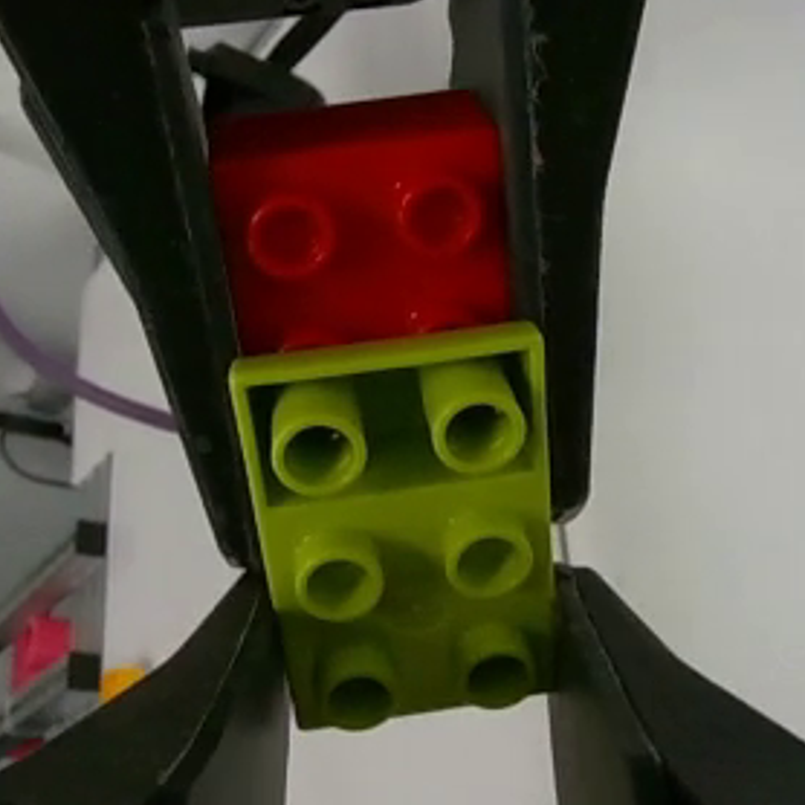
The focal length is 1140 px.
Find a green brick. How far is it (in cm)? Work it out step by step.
Pixel: (401, 470)
Endpoints: (263, 547), (548, 511)
Span in pixels = sqrt((548 - 263)^2 + (547 - 511)^2) = 287 px
Real span ≈ 3.1 cm
Distance from the camera = focal length * real span / span in pixels = 1140 * 3.1 / 287 = 12.3 cm
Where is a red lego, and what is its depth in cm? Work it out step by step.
Pixel: (360, 212)
Endpoints: (225, 237), (501, 206)
Span in pixels = sqrt((501 - 225)^2 + (237 - 206)^2) = 278 px
Real span ≈ 3.1 cm
Distance from the camera = focal length * real span / span in pixels = 1140 * 3.1 / 278 = 12.7 cm
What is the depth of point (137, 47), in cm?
10.8
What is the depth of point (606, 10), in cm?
11.3
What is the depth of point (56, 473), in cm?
152.7
